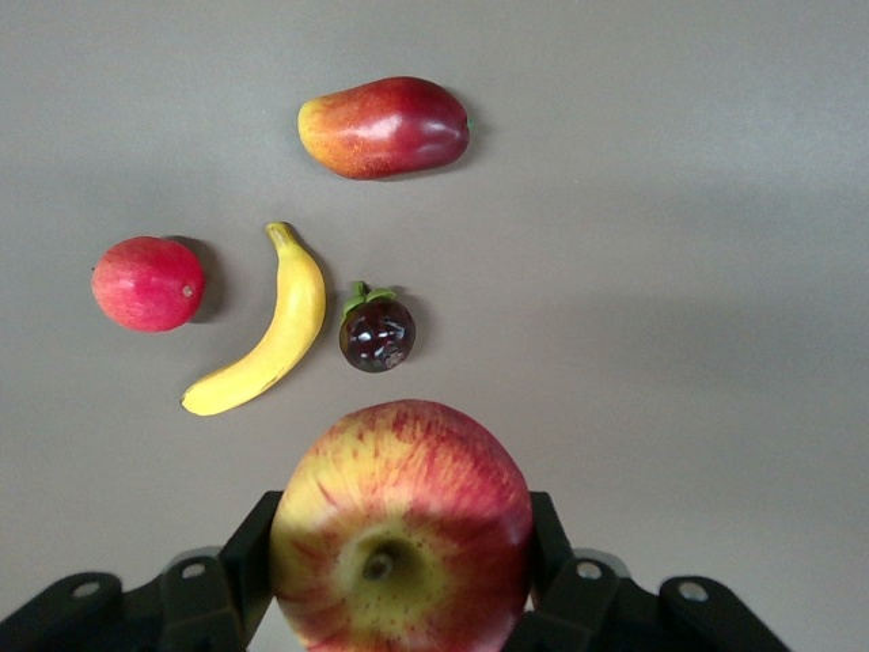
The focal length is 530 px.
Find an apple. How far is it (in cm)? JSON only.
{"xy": [401, 530], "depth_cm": 12.1}
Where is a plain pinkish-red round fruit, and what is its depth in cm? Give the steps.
Pixel: (148, 283)
Endpoints: (148, 237), (148, 332)
Size in the image = 332 − 237 = 95 px
Actual size ≈ 7.5 cm
Distance = focal length × actual size / size in the image = 530 × 7.5 / 95 = 41.8 cm
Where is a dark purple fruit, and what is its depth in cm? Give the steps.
Pixel: (375, 334)
Endpoints: (366, 371), (389, 292)
Size in the image = √((389 − 366)² + (371 − 292)²) = 82 px
Actual size ≈ 6.4 cm
Distance = focal length × actual size / size in the image = 530 × 6.4 / 82 = 41.4 cm
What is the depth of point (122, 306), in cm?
39.8
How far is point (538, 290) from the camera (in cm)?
42.5
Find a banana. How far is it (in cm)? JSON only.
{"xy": [268, 332], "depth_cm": 43.3}
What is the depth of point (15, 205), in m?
0.456
